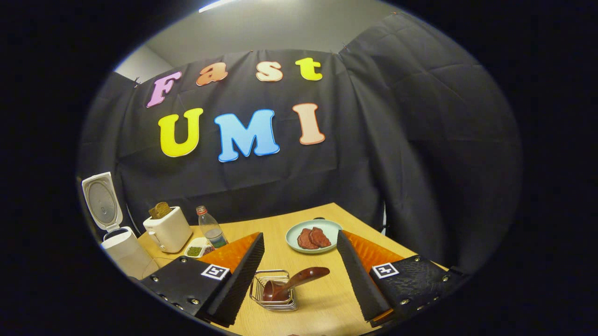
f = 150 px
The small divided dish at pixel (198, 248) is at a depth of 39.7 centimeters.
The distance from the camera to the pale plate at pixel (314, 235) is 43.7 centimeters.
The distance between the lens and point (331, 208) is 67.1 centimeters.
